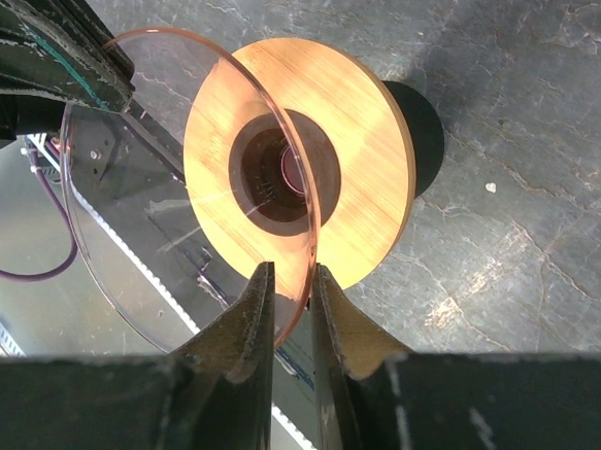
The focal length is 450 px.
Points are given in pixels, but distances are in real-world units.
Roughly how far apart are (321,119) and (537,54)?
165 mm

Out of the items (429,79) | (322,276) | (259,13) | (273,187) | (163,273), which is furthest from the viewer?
(259,13)

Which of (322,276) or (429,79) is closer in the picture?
(322,276)

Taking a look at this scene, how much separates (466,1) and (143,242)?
9.52 inches

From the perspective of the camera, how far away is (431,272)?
334 millimetres

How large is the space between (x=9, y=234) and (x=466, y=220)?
61.3 centimetres

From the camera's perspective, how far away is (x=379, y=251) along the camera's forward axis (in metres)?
0.191

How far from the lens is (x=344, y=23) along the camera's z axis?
316 mm

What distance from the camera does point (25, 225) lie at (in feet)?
1.955

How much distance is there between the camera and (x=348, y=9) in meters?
0.313

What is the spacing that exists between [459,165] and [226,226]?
177 mm

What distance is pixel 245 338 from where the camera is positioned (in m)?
0.086

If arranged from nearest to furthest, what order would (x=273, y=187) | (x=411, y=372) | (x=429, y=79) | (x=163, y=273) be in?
(x=411, y=372) < (x=163, y=273) < (x=273, y=187) < (x=429, y=79)

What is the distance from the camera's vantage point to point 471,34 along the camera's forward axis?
27.9 cm

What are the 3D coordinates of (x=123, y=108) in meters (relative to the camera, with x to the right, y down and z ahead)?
(-0.062, -0.041, 0.155)

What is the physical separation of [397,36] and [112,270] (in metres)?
0.238

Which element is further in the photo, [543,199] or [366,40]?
[366,40]

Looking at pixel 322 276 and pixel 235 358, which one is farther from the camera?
pixel 322 276

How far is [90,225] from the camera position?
18.0 centimetres

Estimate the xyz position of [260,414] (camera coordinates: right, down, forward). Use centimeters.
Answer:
(-0.7, 3.2, 7.6)

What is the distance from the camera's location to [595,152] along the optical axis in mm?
263

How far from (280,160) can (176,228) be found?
6.0cm

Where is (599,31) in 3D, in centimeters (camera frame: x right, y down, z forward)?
(16.8, -10.9, 24.7)
